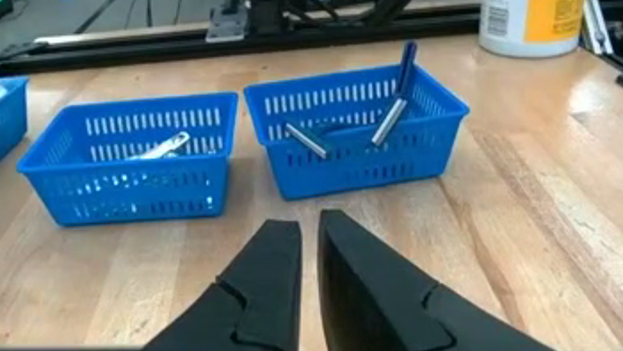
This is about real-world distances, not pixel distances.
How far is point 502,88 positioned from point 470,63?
0.248 feet

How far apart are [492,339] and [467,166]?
406 millimetres

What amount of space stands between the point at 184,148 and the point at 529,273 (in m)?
0.270

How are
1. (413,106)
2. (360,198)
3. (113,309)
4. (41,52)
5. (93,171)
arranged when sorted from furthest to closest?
(41,52) > (413,106) > (360,198) > (93,171) > (113,309)

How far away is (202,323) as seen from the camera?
6.4 cm

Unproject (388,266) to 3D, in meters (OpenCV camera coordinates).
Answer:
(0.010, 0.012, 0.083)

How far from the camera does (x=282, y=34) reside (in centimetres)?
74.1

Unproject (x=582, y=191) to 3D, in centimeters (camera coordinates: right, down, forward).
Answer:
(18.5, 1.0, 41.9)

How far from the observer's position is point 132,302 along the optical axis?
342 millimetres

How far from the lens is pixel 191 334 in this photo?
62 millimetres

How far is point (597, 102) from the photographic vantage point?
54.3 cm

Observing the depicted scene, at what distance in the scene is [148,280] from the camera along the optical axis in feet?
1.176

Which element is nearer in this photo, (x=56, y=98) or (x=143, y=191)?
(x=143, y=191)

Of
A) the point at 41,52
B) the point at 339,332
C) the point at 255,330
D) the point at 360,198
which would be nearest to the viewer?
the point at 255,330

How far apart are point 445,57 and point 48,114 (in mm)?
452

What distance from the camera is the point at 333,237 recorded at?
93mm

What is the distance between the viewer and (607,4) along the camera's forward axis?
0.750 meters

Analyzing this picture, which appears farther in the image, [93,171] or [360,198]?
[360,198]

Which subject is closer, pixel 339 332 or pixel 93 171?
pixel 339 332

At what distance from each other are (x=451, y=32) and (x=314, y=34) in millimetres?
174

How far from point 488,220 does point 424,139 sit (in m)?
0.070

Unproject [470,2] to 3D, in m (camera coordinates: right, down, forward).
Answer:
(0.216, -0.238, 0.800)

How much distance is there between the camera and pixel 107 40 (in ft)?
2.554
